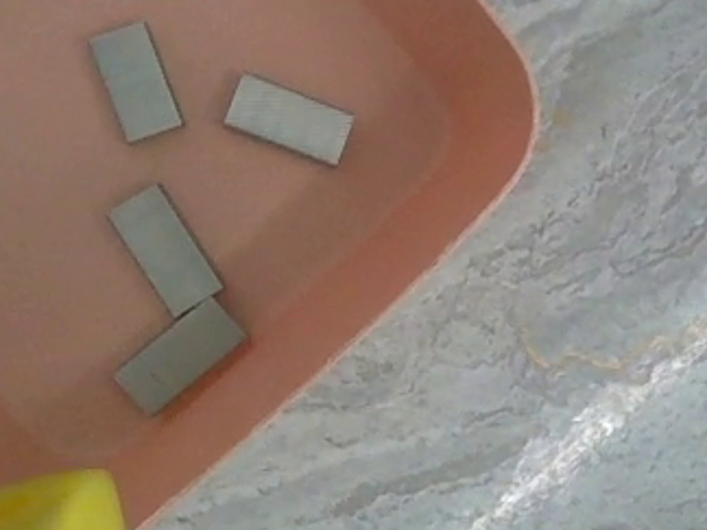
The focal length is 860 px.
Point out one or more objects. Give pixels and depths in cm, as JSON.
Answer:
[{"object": "salmon tray", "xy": [448, 66], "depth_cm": 17.9}]

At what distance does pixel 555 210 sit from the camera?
0.654 ft

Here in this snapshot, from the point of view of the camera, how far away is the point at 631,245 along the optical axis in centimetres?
20.2

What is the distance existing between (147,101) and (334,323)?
0.063m

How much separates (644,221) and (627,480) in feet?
0.206

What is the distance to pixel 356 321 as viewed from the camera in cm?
15.8

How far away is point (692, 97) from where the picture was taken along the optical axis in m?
0.200

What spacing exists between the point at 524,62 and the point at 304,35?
0.058m

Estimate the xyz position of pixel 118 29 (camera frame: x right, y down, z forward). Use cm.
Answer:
(-4.9, -4.9, 18.1)

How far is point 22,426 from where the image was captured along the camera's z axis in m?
0.188

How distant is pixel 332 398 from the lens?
0.198 metres

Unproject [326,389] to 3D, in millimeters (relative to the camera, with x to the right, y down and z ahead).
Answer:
(-6, 28, 197)

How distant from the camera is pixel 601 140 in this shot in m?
0.199

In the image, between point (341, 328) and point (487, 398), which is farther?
point (487, 398)

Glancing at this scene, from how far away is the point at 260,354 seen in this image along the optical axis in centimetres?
18.6

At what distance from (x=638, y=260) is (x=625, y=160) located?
24 mm

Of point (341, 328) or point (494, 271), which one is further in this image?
point (494, 271)

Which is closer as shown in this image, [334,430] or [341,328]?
[341,328]
